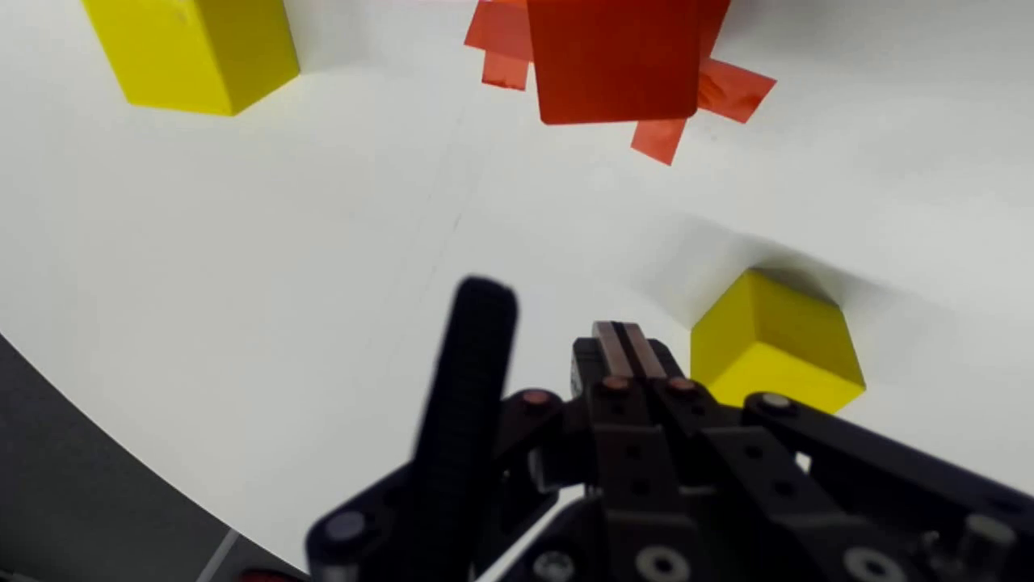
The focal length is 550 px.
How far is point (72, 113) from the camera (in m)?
0.30
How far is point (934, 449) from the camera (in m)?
0.29
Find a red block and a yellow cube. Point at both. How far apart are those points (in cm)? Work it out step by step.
Red block: at (615, 47), depth ≈ 16.1 cm
Yellow cube: at (199, 53), depth ≈ 19.8 cm
Offset in the image plane ≈ 14.3 cm
Depth offset = 19.8 − 16.1 = 3.7 cm
Total distance = √(offset in the image plane² + depth offset²) = √(14.3² + 3.7²) = 14.8 cm
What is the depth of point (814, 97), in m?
0.20
